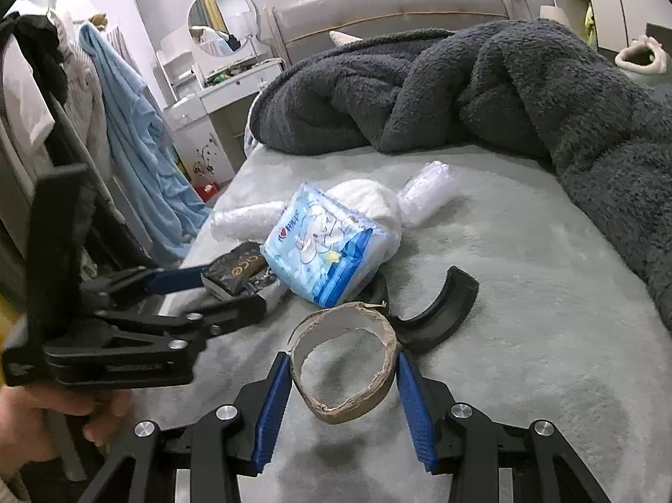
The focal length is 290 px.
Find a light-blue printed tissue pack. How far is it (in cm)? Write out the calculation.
Location: (322, 246)
Endpoints: (297, 293), (350, 208)
Span in pixels = √((350 − 297)² + (293 − 208)²) = 100 px
True span ≈ 5.8 cm
Depth = focal length × true span / span in pixels = 290 × 5.8 / 100 = 16.8 cm
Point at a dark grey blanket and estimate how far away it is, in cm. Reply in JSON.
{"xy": [483, 92], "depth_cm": 21.7}
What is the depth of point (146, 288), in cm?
17.5
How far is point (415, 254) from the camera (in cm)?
18.9
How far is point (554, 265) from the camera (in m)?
0.15
